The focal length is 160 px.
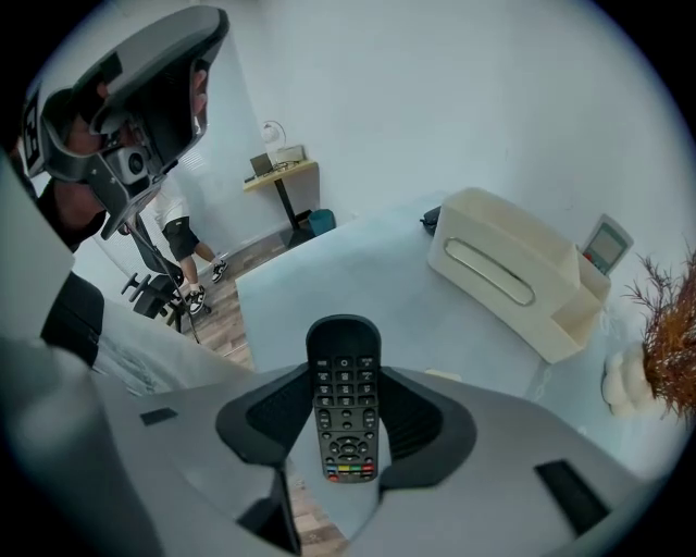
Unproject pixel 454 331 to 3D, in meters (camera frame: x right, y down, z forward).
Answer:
(0.133, 0.060, 0.180)

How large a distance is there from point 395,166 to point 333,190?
28.11 inches

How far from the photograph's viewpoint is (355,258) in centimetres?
28.8

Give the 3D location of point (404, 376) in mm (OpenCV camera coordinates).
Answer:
(30, 50, 79)

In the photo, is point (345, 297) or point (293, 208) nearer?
point (345, 297)

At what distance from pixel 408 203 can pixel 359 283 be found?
0.920 ft

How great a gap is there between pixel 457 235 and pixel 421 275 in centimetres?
8.3

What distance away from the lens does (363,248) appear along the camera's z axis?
30.2 cm

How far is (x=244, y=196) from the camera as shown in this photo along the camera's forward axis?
4.903 feet

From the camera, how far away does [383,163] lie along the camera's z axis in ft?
2.04

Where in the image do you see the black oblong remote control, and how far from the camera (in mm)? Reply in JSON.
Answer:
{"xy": [344, 408], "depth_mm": 89}

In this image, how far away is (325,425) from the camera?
0.281ft

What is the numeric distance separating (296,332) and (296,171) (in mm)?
1351

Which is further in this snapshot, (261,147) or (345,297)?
(261,147)

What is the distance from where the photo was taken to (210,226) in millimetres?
1535

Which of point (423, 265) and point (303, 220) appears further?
point (303, 220)

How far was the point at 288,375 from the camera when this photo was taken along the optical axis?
0.263 feet

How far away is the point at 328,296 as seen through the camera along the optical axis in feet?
0.80
